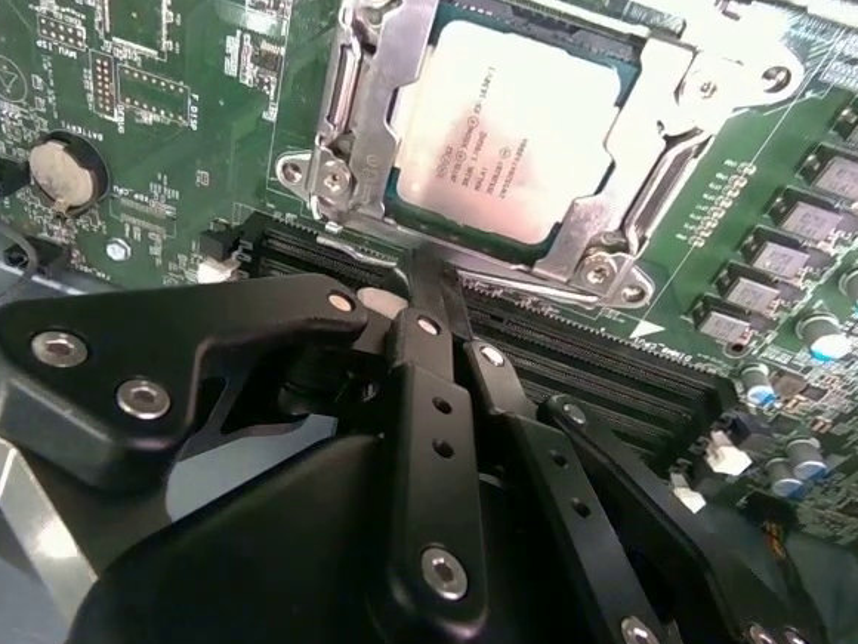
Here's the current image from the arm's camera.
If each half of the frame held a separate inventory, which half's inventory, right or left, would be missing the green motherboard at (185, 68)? Right.
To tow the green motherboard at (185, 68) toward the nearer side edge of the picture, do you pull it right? No.
